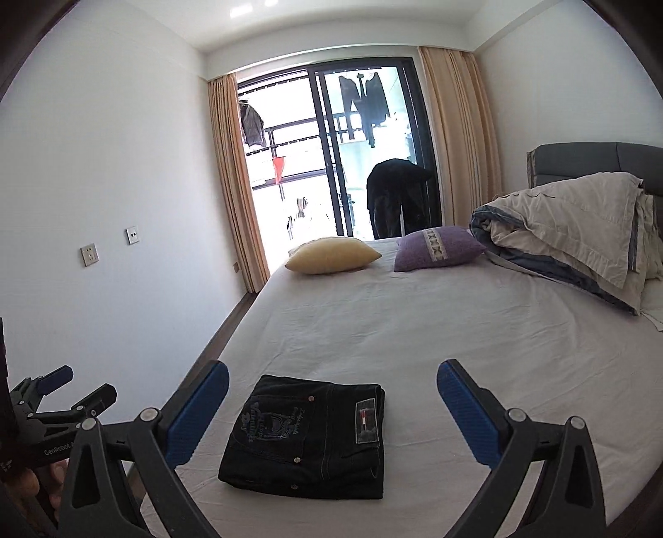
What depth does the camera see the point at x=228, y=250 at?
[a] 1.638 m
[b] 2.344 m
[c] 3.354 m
b
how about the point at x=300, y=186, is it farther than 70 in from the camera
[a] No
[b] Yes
b
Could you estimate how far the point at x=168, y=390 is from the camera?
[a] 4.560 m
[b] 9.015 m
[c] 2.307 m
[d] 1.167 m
d
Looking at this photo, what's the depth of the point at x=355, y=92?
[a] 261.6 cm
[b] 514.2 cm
a
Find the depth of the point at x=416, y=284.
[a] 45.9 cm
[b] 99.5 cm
b
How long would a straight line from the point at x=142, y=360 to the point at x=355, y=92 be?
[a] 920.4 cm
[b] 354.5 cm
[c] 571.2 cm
b
